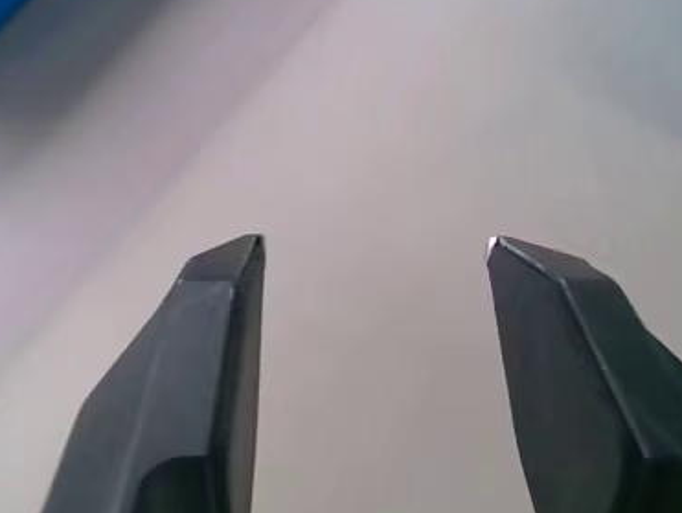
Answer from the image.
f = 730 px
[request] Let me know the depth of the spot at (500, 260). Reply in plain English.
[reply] From where the picture was taken, the spot at (500, 260) is about 3.9 inches away.
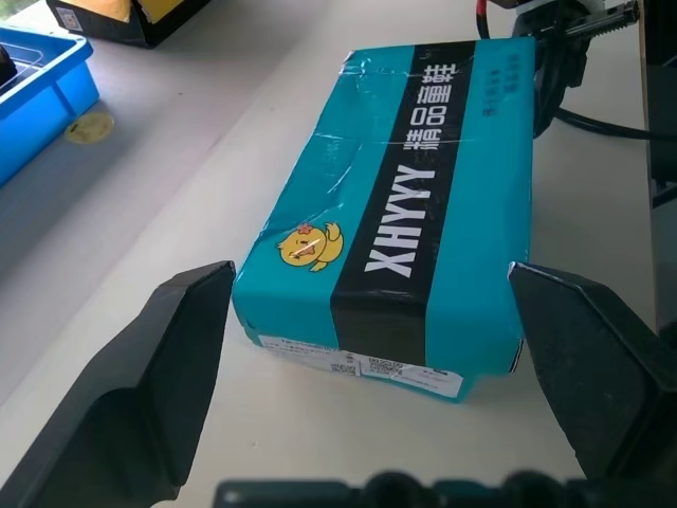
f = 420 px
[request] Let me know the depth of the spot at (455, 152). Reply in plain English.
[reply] From where the picture was taken, the spot at (455, 152) is about 8.1 inches away.
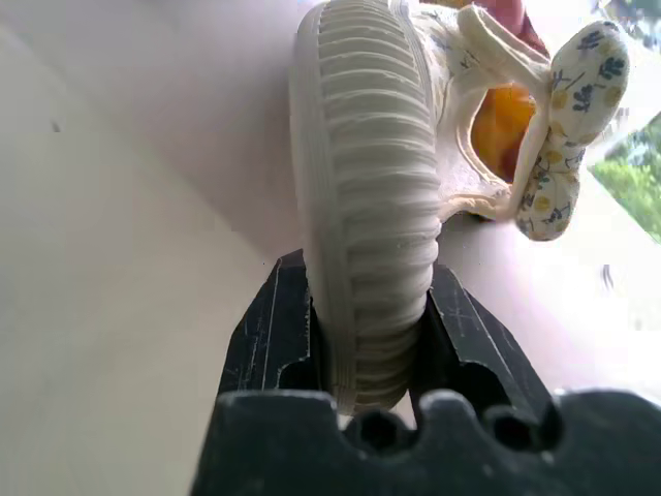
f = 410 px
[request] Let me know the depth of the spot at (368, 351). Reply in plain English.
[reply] From where the picture was taken, the spot at (368, 351) is about 2.7 inches away.
